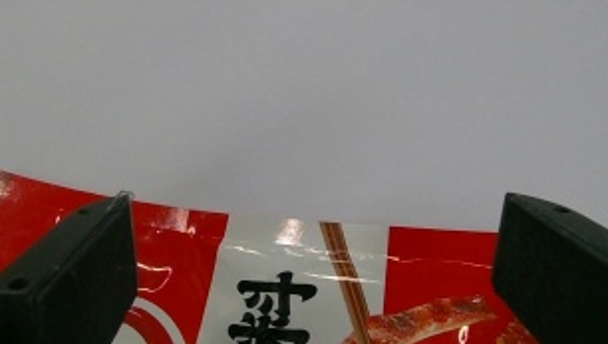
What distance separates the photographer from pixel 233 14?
0.241 meters

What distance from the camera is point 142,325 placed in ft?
0.455

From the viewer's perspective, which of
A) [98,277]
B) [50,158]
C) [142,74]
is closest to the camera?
[98,277]

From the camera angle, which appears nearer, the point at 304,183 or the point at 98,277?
the point at 98,277

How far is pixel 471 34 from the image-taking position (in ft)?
0.713

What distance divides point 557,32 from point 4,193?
9.87 inches

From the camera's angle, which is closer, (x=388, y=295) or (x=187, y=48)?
(x=388, y=295)

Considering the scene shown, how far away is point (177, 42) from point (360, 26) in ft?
0.318

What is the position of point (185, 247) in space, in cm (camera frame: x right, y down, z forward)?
(-4.3, 2.8, 15.4)

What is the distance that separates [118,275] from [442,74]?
0.169 meters

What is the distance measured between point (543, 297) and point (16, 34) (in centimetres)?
29.3

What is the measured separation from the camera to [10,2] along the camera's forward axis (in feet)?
0.881

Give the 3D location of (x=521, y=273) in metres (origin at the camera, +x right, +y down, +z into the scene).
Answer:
(0.043, 0.020, 0.089)

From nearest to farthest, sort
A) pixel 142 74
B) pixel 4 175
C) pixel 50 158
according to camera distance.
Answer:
pixel 4 175 → pixel 50 158 → pixel 142 74

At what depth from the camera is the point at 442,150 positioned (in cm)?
17.9

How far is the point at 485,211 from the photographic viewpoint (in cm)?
16.1

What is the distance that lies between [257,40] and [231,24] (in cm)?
2.2

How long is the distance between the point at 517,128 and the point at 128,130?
0.555ft

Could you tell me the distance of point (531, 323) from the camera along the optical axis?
0.282ft

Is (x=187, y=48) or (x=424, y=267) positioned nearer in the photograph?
(x=424, y=267)

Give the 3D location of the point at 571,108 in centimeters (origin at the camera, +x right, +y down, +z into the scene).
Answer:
(10.9, -2.6, 18.7)

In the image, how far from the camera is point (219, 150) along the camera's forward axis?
0.611 ft

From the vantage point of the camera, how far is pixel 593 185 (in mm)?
165
